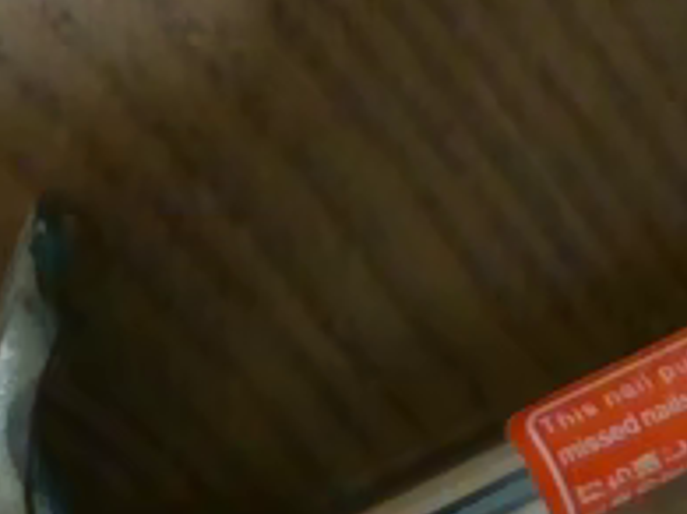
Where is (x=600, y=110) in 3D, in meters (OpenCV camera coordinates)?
(0.019, -0.011, 0.091)

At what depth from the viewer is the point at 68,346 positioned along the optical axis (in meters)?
0.086

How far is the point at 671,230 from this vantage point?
0.096 metres

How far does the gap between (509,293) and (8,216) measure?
4.0 centimetres

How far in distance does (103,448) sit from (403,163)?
0.107ft

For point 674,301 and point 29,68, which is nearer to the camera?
point 29,68

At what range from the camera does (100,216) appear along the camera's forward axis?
8.3 cm

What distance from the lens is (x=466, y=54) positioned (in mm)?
86

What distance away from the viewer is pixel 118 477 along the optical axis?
0.091 meters

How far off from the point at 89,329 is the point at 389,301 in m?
0.024

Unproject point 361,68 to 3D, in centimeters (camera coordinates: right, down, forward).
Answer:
(0.1, -1.4, 8.4)

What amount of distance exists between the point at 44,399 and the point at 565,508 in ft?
0.130

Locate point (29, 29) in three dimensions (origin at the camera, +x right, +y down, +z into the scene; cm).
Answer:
(-2.2, -1.6, 7.7)

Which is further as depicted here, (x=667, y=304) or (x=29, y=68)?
(x=667, y=304)

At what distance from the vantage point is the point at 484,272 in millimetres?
93

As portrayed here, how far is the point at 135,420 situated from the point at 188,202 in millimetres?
19

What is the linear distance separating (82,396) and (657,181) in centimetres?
4.8

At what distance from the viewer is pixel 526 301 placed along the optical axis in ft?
0.312

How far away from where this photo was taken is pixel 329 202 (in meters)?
0.087

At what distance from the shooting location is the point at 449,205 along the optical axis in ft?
0.296
